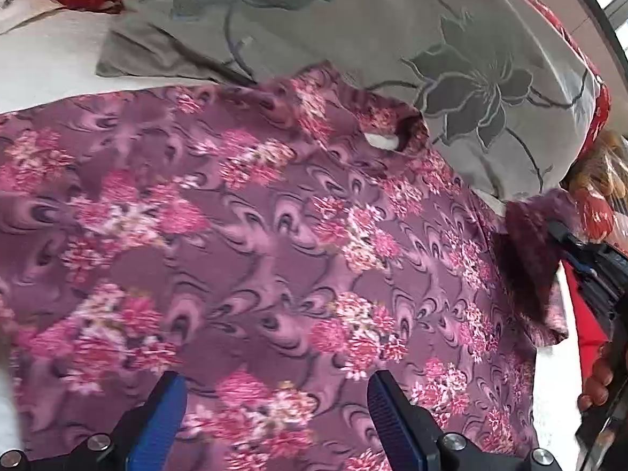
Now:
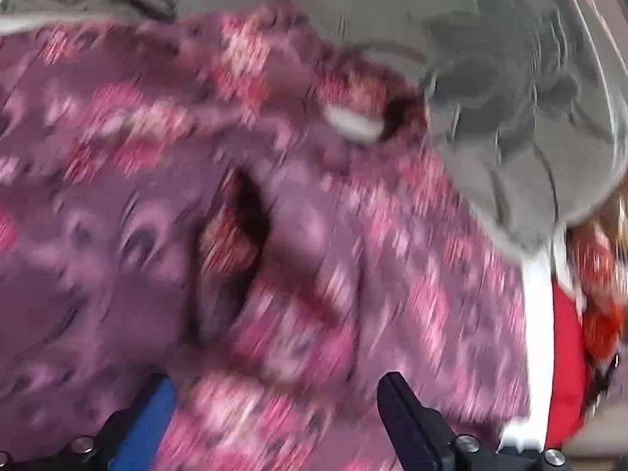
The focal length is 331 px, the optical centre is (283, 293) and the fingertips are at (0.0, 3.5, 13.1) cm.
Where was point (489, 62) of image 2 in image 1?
[461, 76]
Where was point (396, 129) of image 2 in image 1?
[407, 141]
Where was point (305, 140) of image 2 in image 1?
[356, 159]
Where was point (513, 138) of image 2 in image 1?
[490, 127]
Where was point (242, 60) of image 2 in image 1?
[312, 110]
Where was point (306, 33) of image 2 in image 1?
[341, 85]
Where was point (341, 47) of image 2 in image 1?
[362, 90]
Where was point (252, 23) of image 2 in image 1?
[312, 84]
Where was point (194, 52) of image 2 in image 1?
[282, 106]
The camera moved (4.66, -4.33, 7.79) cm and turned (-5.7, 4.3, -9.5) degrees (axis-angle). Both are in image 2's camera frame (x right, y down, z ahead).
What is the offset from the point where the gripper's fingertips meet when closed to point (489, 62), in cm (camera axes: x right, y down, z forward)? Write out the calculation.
In image 1: (461, 76)
Lens distortion: too large to triangulate
Depth by eye ~ 15.6 cm
Right of the camera ~ 14.6 cm
Down from the camera ~ -16.3 cm
From the fingertips = (right, down, depth) - fingertips = (14.6, -16.3, 15.6) - (0.0, 3.5, 13.1) = (14.6, -19.8, 2.5) cm
Between the fingers? no
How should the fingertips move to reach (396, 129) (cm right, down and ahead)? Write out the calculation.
In image 1: (407, 141)
Lens distortion: too large to triangulate
Depth by eye ~ 17.6 cm
Right of the camera ~ 6.9 cm
Down from the camera ~ -10.0 cm
From the fingertips = (right, down, depth) - fingertips = (6.9, -10.0, 17.6) - (0.0, 3.5, 13.1) = (6.9, -13.5, 4.5) cm
Between the fingers? no
